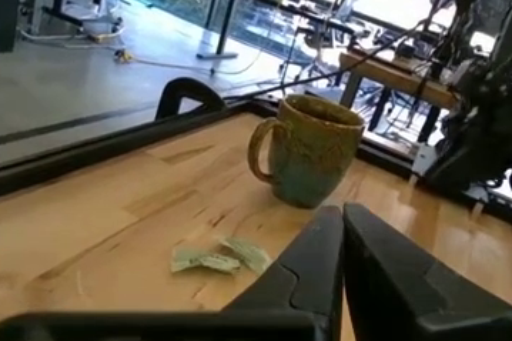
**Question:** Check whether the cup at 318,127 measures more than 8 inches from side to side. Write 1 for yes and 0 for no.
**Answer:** 0

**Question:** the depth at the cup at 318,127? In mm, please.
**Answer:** 493 millimeters.

